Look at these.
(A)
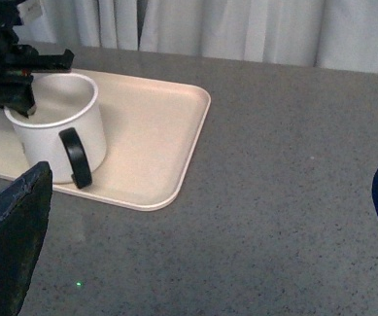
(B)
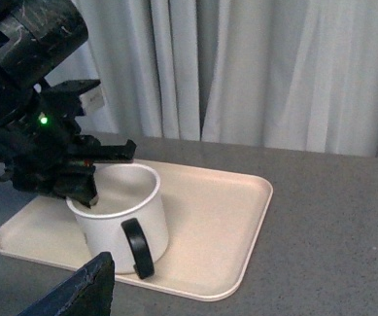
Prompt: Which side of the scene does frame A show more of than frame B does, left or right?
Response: Right.

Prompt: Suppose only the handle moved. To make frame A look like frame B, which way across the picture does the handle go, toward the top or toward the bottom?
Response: Toward the bottom.

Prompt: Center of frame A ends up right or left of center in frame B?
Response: Right.

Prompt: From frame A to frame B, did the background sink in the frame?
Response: Yes.

